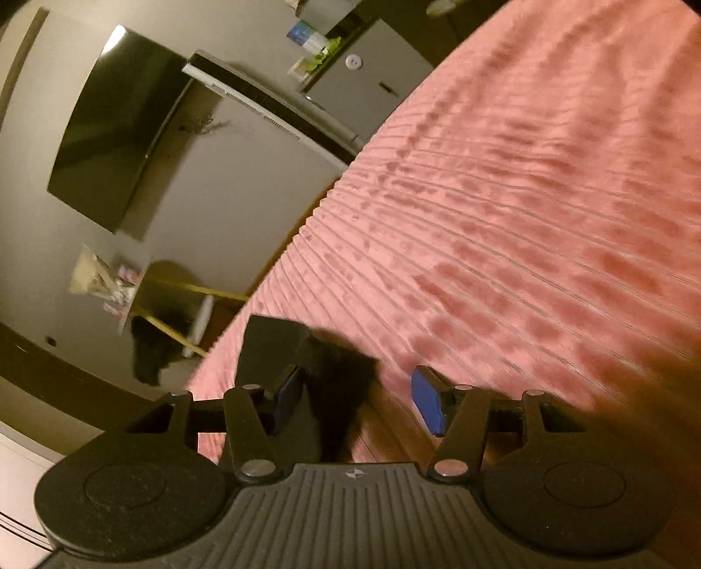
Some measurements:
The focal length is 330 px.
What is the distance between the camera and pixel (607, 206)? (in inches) 4.0 inches
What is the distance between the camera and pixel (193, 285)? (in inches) 68.8 inches
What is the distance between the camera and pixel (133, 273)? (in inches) 54.6 inches
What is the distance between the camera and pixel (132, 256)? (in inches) 64.0 inches
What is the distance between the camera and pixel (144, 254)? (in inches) 64.7 inches
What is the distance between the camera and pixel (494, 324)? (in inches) 5.1 inches
